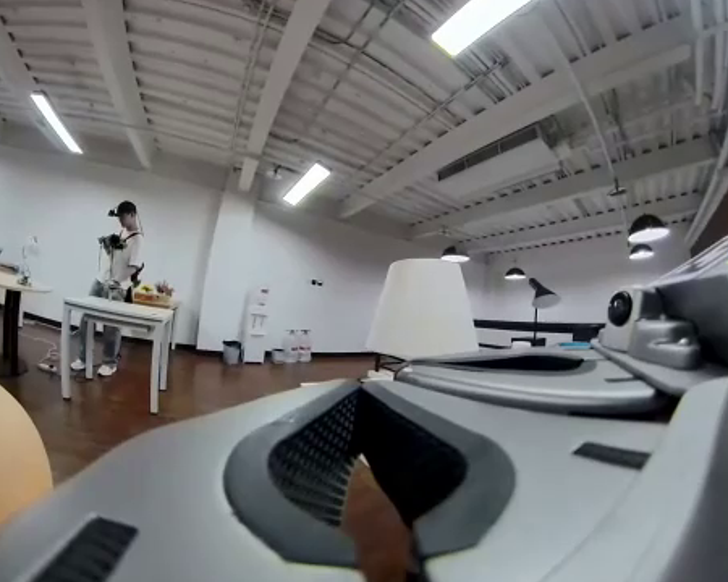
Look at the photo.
Can you see whether the point at (170, 152) or the point at (353, 351) is farther from the camera?
the point at (353, 351)
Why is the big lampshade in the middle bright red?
It isn't red; it's white.
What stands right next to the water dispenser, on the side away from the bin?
Large clear water bottles.
What distance is the point at (138, 350) from the camera at?
2.44 meters
Looking at this photo, is the point at (389, 109) or the point at (258, 220) farther from where the picture was taken?
the point at (258, 220)
Tell me the distance from the camera to the lamp at (424, 309).
0.39 meters
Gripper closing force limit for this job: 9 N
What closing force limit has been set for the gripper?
The gripper's closing force limit is 9 N.
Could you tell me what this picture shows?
A wide-angle view of a white-walled room with a dark wood floor, where grey gripper parts fill the foreground and a person in a cap stands behind a white table.
